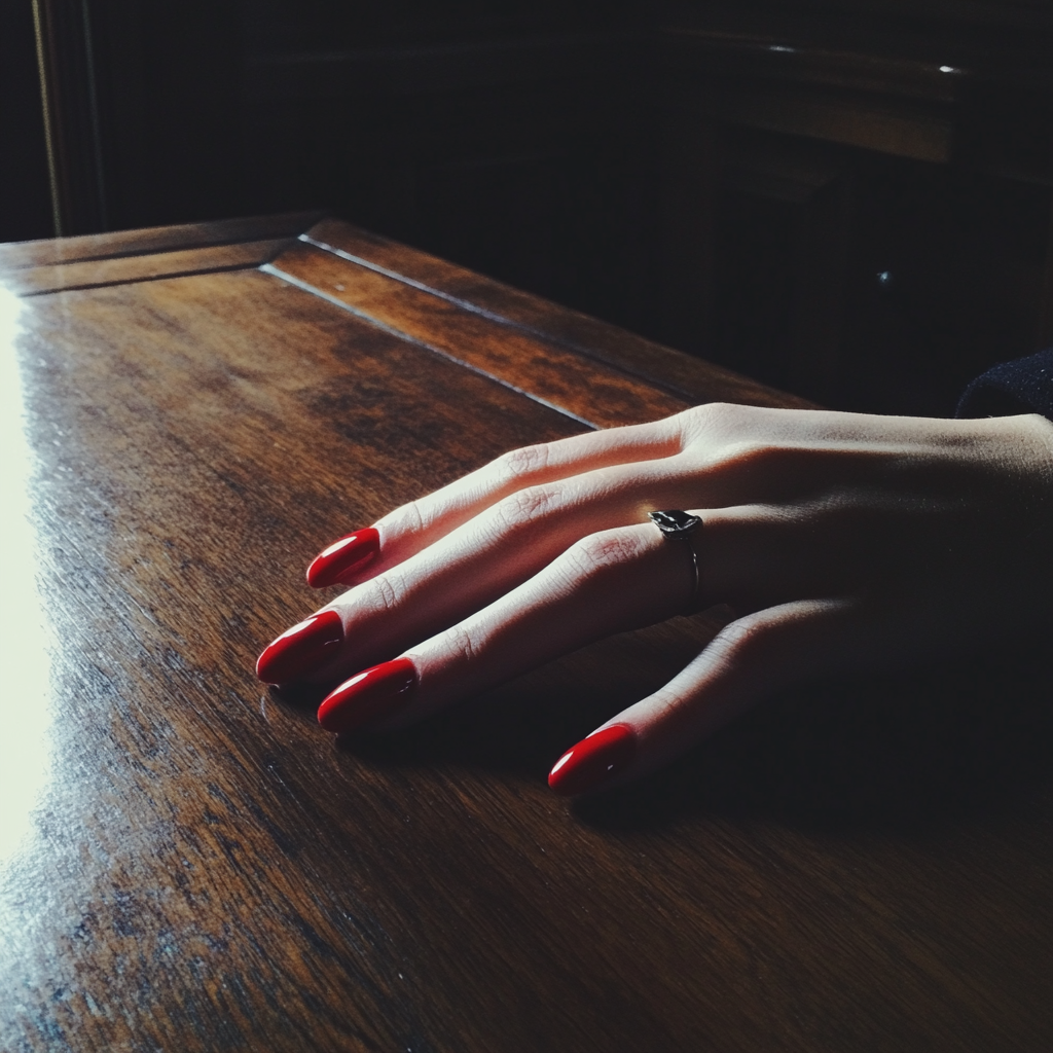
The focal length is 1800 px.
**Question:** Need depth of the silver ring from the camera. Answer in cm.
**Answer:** 33.0 cm.

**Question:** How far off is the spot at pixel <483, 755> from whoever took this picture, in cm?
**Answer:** 30.3 cm.

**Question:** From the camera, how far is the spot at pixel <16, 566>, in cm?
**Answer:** 35.7 cm.

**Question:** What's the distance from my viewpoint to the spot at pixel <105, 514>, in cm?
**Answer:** 38.1 cm.

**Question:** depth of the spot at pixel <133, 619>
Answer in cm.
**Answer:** 33.9 cm.

